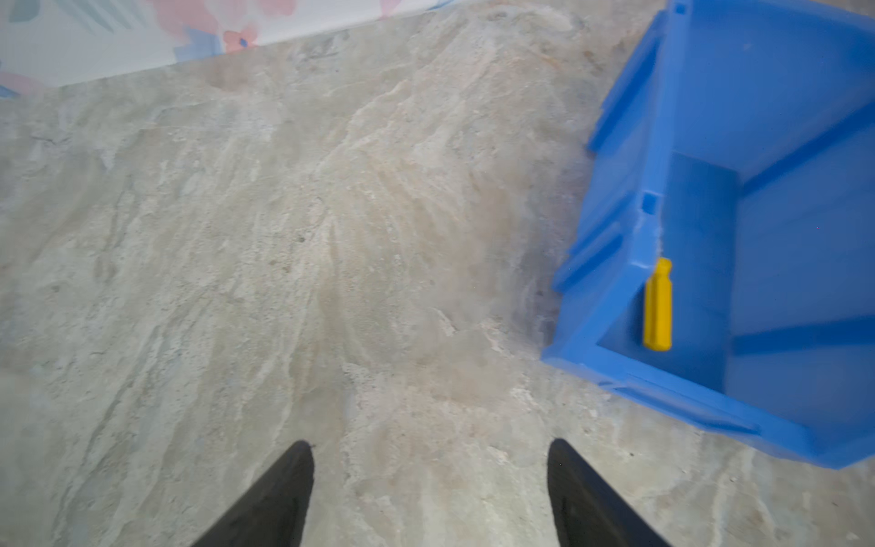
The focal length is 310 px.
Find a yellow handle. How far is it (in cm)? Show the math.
Position in the image: (657, 308)
Endpoints: (656, 351), (659, 258)
Size in the image = sqrt((659 - 656)**2 + (351 - 258)**2) = 93 px
Real size ~ 6.6 cm
Depth = focal length * real size / size in the image = 310 * 6.6 / 93 = 22.0 cm
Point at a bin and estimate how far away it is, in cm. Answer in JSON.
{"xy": [615, 265], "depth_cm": 15.0}
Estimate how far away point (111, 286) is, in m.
0.250
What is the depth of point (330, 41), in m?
0.335
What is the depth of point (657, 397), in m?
0.188
